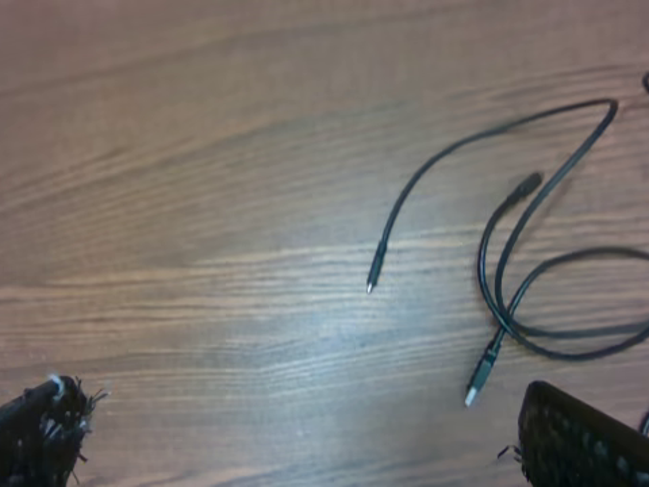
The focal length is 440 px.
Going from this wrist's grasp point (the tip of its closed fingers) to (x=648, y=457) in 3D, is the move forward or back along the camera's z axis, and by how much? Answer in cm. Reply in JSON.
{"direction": "back", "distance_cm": 2.9}

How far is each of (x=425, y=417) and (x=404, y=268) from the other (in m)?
0.110

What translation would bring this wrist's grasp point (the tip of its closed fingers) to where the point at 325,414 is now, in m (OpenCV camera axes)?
(0.004, 0.094, 0.234)

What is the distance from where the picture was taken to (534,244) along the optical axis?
339 millimetres

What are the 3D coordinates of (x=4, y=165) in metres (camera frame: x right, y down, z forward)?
(-0.319, -0.078, 0.422)

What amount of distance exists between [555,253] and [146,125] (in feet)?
1.220

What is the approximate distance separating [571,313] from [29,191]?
1.589 feet

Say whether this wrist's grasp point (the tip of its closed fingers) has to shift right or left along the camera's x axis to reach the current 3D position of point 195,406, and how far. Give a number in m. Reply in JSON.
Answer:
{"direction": "left", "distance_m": 0.098}

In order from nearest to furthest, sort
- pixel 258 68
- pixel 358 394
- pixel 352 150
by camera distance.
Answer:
pixel 358 394, pixel 352 150, pixel 258 68

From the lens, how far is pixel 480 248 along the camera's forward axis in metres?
0.341

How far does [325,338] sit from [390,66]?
244 millimetres

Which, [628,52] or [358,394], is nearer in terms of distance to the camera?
[358,394]

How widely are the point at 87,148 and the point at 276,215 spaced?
0.673 ft

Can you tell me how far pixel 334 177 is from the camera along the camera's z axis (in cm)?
37.3

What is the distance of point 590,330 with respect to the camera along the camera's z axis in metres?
0.320

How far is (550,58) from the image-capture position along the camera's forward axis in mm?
374

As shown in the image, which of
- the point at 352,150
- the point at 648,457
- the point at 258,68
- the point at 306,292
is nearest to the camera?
the point at 648,457

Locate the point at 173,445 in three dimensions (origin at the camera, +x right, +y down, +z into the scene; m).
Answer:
(-0.118, 0.158, 0.337)

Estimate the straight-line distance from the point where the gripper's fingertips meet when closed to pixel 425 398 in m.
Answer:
0.253

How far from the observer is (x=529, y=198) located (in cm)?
34.8

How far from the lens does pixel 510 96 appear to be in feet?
1.214

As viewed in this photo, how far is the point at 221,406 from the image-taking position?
0.340 m

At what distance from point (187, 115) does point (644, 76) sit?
38.9 centimetres

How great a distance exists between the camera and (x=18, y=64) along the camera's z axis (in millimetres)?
452

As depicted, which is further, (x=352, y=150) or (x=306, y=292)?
(x=352, y=150)

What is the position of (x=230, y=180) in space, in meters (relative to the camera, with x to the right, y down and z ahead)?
(-0.083, -0.055, 0.385)

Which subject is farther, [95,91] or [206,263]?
[95,91]
